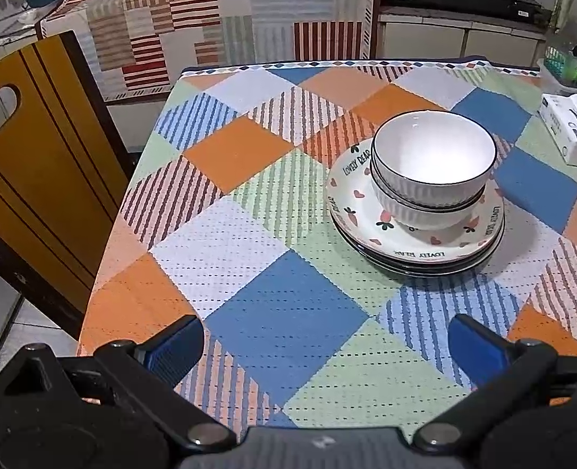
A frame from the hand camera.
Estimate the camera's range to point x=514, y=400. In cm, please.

6.6 cm

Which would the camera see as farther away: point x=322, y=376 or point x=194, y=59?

point x=194, y=59

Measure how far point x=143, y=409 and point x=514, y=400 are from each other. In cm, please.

7.4 cm

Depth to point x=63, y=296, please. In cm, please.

57.5 cm

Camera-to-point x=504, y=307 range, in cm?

36.2 cm

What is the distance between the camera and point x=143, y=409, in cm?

7.0 cm

